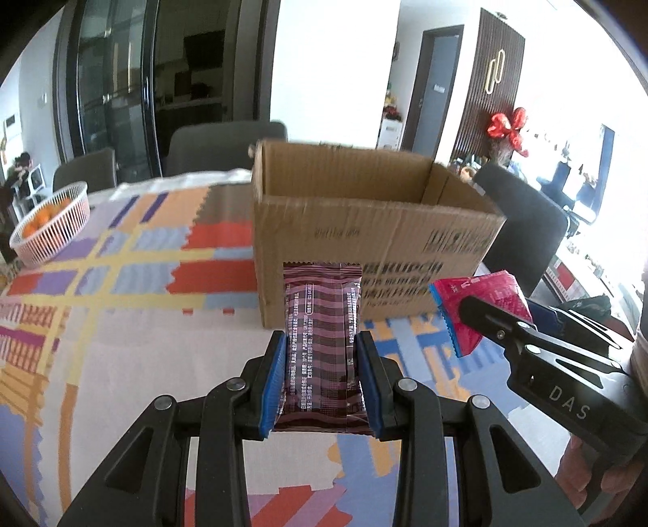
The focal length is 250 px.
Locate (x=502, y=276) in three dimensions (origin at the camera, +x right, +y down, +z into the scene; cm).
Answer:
(12.6, 0.0, 13.9)

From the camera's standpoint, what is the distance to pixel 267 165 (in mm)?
267

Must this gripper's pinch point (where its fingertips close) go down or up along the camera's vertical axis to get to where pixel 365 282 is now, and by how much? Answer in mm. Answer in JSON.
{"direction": "up", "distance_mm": 29}

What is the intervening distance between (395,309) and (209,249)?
0.889ft

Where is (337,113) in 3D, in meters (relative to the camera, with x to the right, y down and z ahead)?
(0.091, -0.870, 1.128)

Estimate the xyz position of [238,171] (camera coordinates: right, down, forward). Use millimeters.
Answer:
(-209, -265, 568)

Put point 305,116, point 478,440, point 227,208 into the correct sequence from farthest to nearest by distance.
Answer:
1. point 305,116
2. point 227,208
3. point 478,440

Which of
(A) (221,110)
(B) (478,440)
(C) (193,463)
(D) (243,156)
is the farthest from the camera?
(A) (221,110)

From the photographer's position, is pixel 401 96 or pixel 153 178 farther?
pixel 401 96

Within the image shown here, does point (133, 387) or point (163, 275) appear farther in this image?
point (163, 275)

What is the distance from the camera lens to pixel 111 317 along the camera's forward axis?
9.09 inches

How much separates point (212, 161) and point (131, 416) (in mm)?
673

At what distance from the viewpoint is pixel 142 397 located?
0.577 ft

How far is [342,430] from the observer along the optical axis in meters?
0.10

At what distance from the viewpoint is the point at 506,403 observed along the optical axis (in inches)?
7.95

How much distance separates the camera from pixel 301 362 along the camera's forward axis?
11.3 centimetres

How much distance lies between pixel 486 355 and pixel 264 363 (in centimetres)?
29.0

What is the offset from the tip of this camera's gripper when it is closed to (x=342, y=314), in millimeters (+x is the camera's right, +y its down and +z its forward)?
(11, -14, -2)

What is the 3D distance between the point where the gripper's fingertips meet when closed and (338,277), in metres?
0.04

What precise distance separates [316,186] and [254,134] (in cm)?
48.2

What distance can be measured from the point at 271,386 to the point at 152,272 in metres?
0.31

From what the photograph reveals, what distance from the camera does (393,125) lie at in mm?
2956

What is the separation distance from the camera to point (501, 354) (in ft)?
0.83

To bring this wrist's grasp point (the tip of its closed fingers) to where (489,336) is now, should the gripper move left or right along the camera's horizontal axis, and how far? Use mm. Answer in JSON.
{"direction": "right", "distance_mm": 93}

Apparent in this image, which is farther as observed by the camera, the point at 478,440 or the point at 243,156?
the point at 243,156

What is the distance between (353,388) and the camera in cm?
10.6

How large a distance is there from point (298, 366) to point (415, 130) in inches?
148.56
